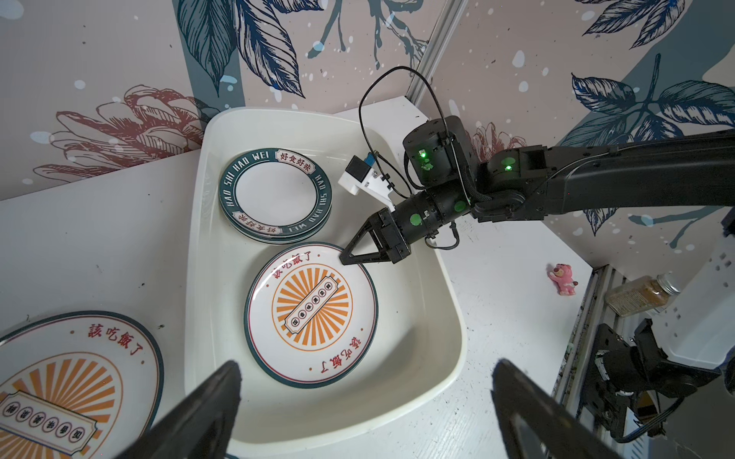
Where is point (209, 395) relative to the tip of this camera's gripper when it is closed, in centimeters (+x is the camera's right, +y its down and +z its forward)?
(-4.6, -0.3, -1.7)

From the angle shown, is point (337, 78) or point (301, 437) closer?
point (301, 437)

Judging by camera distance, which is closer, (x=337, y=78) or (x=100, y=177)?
(x=100, y=177)

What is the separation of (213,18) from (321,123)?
21.2 centimetres

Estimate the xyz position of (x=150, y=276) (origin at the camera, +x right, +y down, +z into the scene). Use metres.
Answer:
(-0.289, 0.066, 0.346)

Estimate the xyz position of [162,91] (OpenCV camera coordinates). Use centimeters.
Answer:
(-31.4, -19.1, 39.9)

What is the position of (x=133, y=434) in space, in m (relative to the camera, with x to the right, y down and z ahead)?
(-0.237, 0.201, 0.263)

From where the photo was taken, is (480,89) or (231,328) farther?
(480,89)

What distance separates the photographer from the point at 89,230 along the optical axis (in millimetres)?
352

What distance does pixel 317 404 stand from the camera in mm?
320

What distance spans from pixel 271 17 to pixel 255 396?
1.755ft

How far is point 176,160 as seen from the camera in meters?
0.45

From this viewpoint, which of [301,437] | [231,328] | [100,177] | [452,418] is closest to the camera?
[301,437]

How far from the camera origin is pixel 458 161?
0.30 meters

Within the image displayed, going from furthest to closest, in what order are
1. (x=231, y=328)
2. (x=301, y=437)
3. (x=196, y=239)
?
(x=231, y=328) → (x=196, y=239) → (x=301, y=437)

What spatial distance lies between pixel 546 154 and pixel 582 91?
1.511ft

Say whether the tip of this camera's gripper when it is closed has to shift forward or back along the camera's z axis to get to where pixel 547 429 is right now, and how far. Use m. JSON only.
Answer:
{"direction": "back", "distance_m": 0.027}

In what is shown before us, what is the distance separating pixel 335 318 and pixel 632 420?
1.792ft

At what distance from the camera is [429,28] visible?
0.72 meters

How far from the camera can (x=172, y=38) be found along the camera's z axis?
0.36 m

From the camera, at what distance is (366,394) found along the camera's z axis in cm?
34.2

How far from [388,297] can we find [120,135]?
482mm

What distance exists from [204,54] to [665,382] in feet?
2.77

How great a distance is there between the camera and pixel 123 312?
1.039ft

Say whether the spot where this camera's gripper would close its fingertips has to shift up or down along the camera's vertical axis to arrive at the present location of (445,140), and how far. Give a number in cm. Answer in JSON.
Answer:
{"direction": "up", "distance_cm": 13.9}

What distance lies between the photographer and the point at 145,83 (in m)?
0.38

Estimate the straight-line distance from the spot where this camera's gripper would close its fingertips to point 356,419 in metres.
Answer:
0.23
